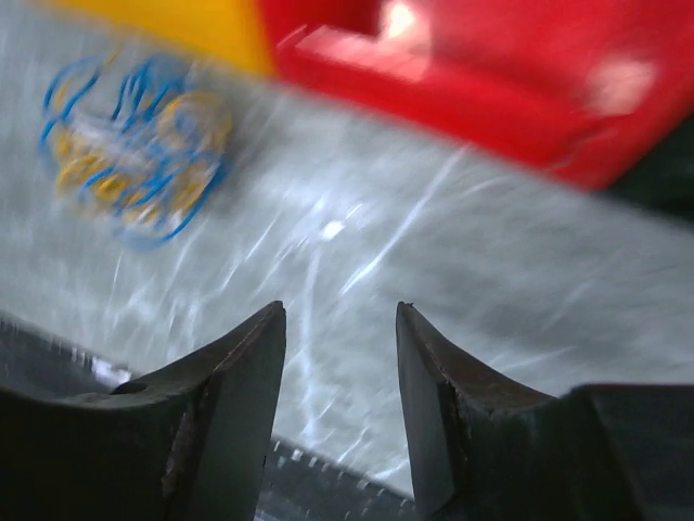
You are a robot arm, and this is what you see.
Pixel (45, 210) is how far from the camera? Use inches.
Somewhere near 10.0in.

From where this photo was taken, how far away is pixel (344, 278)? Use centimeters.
20.9cm from the camera.

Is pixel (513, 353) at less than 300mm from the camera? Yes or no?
yes

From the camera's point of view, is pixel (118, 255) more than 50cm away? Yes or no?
no

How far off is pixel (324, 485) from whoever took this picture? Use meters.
Approximately 0.251m.

